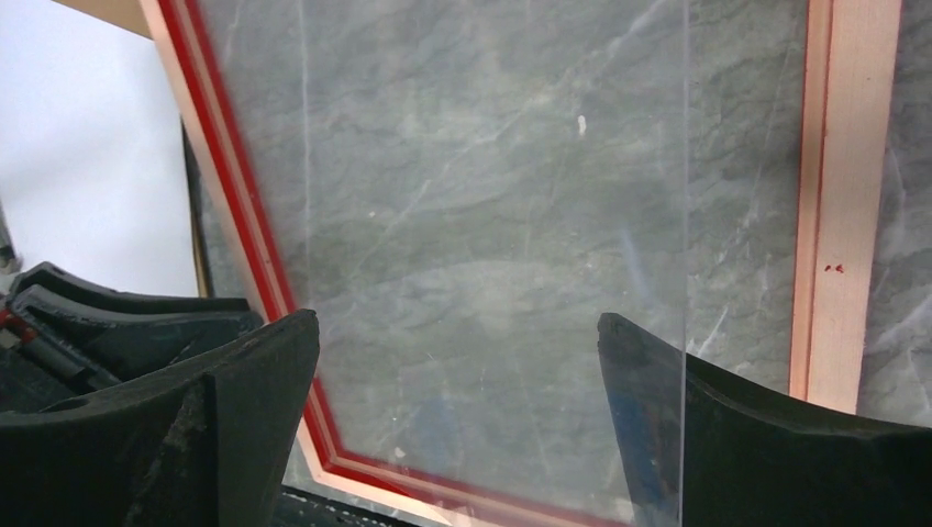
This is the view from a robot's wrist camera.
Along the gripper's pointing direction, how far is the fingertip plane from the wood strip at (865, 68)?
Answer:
5.9 cm along the approach axis.
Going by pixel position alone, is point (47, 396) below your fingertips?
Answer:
Yes.
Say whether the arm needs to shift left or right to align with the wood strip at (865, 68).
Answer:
The wood strip at (865, 68)? right.
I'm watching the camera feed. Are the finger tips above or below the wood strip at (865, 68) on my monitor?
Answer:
The finger tips appear below the wood strip at (865, 68) in the image.
